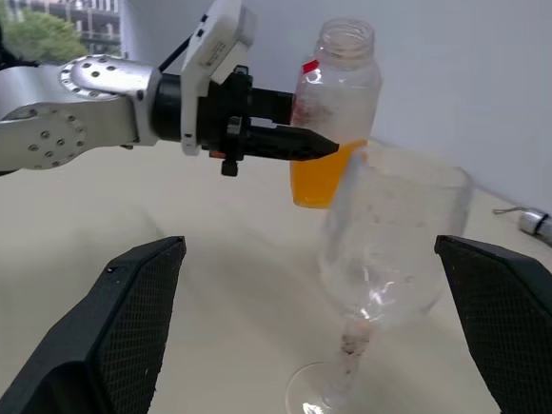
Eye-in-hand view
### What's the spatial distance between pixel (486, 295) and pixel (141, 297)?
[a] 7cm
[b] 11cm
a

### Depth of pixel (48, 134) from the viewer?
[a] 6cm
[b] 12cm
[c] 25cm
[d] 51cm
c

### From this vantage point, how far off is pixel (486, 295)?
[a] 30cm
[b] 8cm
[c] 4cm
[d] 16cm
b

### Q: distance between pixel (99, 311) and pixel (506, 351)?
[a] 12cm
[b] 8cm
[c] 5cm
b

